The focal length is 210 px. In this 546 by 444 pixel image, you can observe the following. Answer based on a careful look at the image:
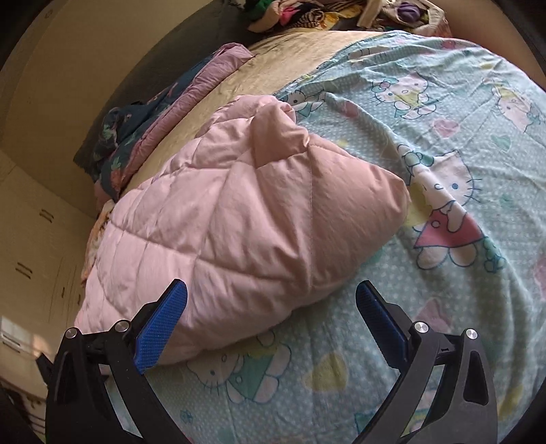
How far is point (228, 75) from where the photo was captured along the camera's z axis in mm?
841

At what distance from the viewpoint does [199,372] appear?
176mm

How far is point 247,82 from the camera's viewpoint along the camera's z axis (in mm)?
579

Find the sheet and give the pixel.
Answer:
(443, 307)

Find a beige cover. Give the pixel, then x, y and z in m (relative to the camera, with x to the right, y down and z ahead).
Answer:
(280, 65), at (0.027, -0.483, 0.503)

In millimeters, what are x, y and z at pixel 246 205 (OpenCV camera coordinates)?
(-14, -10, 116)

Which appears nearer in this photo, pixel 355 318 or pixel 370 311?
pixel 370 311

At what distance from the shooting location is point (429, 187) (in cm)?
12.4

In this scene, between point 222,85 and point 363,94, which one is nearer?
point 363,94

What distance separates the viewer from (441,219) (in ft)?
0.374

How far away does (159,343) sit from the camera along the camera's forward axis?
7.3 cm

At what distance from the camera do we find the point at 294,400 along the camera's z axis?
11.6 centimetres

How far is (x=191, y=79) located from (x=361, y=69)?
1.021 m

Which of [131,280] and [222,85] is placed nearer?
[131,280]

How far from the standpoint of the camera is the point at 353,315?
0.424ft

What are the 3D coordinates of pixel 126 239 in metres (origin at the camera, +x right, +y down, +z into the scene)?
(-0.150, 0.016, 0.178)

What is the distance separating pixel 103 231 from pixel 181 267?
1.210 metres

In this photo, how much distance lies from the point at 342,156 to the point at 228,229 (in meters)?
0.075

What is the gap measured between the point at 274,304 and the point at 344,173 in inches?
3.05
